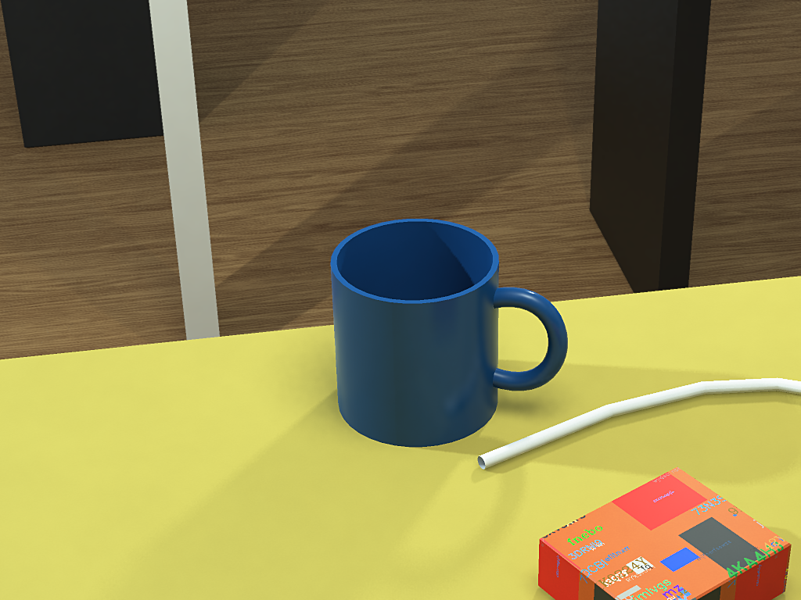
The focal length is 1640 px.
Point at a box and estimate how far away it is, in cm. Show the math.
Location: (664, 548)
Edges: (550, 533), (774, 533)
Size in pixels = 774 - 550 = 224 px
Actual size: about 9.8 cm
Distance = focal length * actual size / size in pixels = 1640 * 9.8 / 224 = 71.8 cm
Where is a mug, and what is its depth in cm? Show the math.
Location: (427, 344)
Edges: (335, 337), (564, 324)
Size in pixels = sqrt((564 - 335)^2 + (337 - 324)^2) = 229 px
Actual size: about 11.4 cm
Distance = focal length * actual size / size in pixels = 1640 * 11.4 / 229 = 81.6 cm
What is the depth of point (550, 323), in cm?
80.6
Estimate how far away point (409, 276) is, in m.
0.866
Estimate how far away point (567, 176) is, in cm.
266.9
